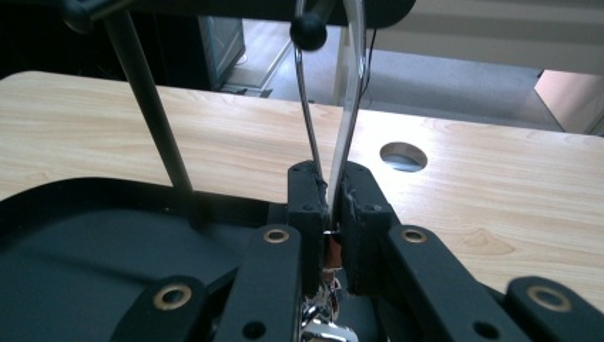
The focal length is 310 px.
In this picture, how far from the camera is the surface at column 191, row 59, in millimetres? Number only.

1381

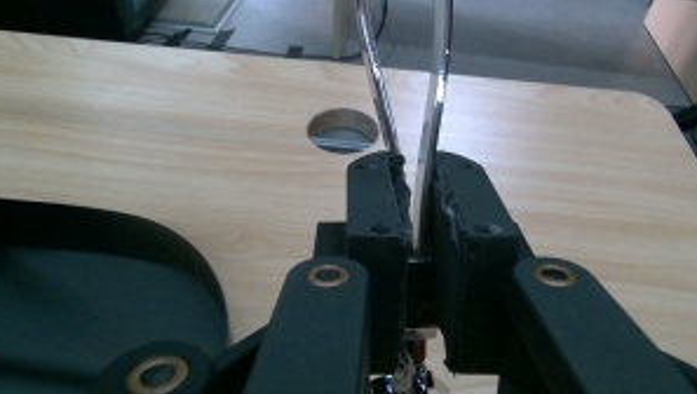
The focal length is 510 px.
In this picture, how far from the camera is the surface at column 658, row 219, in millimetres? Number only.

304

